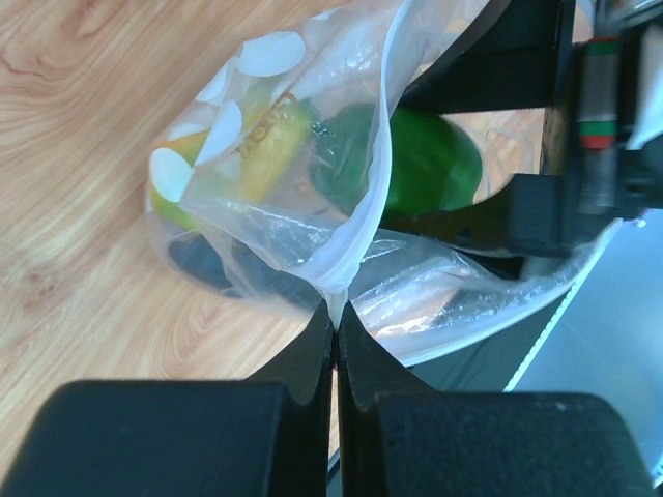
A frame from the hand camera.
<question>Point [400, 220]: less than 30 cm from camera?</question>
<answer>yep</answer>
<question>Give a pixel on the yellow mango, and its distance along the optical axis in centimeters. Not visible? Then just say "skip".</question>
<answer>[270, 140], 19.7 cm</answer>
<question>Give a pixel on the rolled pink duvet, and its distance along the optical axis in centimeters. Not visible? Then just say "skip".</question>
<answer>skip</answer>
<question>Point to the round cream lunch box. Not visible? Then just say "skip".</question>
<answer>skip</answer>
